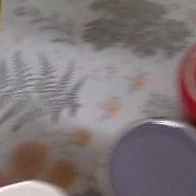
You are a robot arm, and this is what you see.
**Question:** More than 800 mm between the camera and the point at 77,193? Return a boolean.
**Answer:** false

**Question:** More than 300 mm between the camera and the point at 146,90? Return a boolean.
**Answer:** true

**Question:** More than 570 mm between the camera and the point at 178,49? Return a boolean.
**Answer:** false

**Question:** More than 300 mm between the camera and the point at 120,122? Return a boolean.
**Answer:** true

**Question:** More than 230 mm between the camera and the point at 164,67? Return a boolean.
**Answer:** true

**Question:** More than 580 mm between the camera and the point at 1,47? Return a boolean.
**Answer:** false

